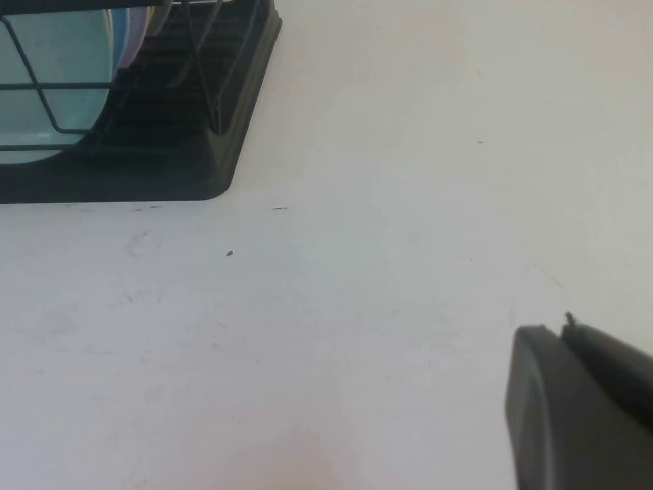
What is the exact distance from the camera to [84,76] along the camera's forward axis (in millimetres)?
376

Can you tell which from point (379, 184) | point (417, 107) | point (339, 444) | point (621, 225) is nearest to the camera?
point (339, 444)

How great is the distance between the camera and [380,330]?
29.2 cm

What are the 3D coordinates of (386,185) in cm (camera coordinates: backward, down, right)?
(-38.1, -4.1, 4.2)

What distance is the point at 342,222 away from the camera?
35.8 centimetres

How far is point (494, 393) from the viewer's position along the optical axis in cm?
25.9

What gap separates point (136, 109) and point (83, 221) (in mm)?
77

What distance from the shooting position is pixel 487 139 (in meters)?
0.409

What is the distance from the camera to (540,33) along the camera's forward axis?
0.527m

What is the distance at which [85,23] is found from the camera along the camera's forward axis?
0.357 meters

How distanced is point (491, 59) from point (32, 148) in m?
0.348

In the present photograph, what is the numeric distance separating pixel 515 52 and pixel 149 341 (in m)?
0.376

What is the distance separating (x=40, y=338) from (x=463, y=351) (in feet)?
0.678

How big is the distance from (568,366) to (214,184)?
0.312 metres

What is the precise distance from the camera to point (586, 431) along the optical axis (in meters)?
0.077

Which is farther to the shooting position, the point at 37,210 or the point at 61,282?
the point at 37,210

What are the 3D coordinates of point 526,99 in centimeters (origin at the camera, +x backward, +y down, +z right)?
(-44.4, -10.9, 14.9)

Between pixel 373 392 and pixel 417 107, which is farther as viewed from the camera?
pixel 417 107

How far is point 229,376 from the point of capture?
0.919 ft

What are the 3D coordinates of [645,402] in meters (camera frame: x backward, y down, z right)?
(-0.087, 0.021, 0.046)

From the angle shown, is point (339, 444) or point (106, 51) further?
point (106, 51)

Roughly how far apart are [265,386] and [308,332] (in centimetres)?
3.5

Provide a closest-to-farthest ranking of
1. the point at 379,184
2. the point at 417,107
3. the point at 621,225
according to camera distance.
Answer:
the point at 621,225
the point at 379,184
the point at 417,107
